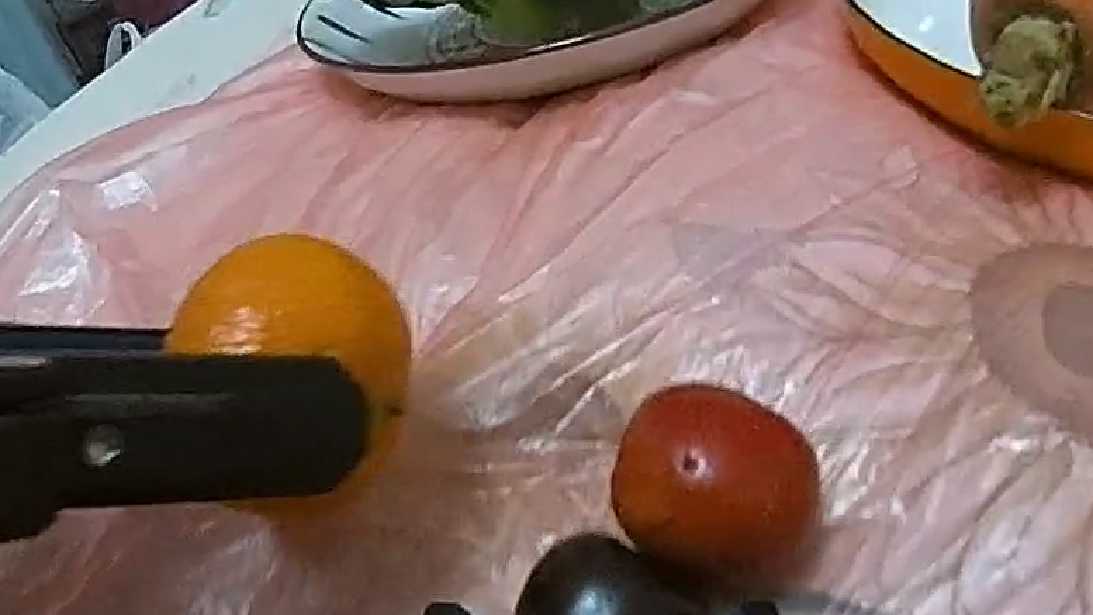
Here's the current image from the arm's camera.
Is the red fruit @ (713, 482) too wide for a parallel gripper with a 50 millimeters stroke? (Y/N) N
Which horizontal direction should the red fruit @ (713, 482) be moved so that it is in the centre of the image, not off to one side? left
